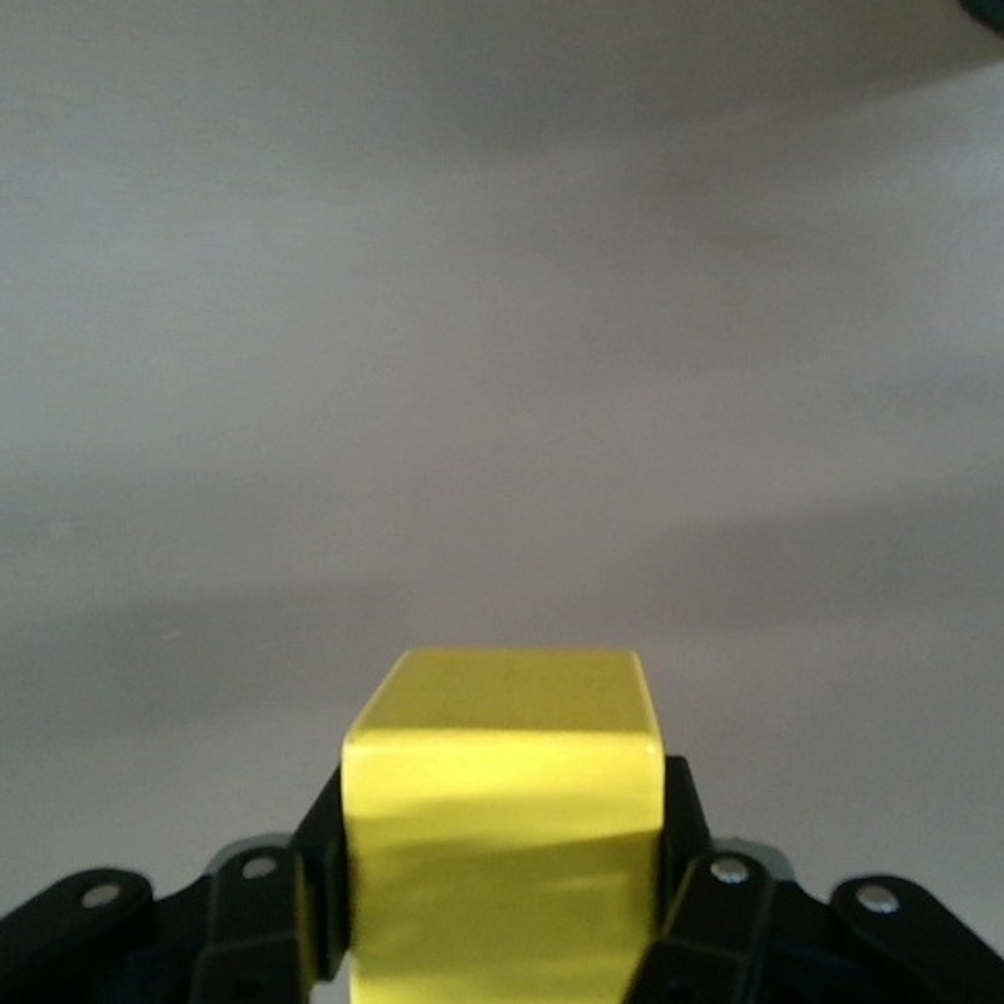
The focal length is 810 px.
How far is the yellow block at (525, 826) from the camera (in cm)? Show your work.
True size ≈ 4.8 cm
Edges: (346, 826), (659, 826)
Size in pixels = 659 - 346 = 313 px
Depth = focal length * true size / size in pixels = 810 * 4.8 / 313 = 12.4 cm
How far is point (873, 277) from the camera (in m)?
0.351
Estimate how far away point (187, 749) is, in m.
0.390
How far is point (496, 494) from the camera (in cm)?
36.6
